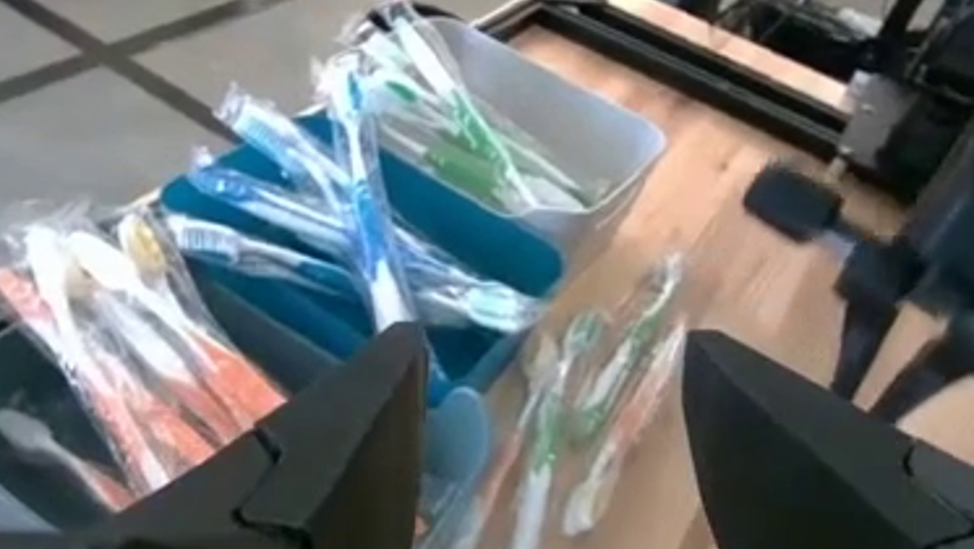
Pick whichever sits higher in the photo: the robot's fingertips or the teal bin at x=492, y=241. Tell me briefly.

In the photo, the teal bin at x=492, y=241 appears higher than the robot's fingertips.

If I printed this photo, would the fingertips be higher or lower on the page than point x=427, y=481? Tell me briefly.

The fingertips are higher in the photo.

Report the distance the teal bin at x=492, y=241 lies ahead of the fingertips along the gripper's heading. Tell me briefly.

The teal bin at x=492, y=241: 34.6 centimetres.

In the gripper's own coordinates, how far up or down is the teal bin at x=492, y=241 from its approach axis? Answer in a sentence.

You'd move 11.1 centimetres down.

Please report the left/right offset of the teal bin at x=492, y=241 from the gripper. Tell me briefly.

0.6 centimetres to the left, roughly.

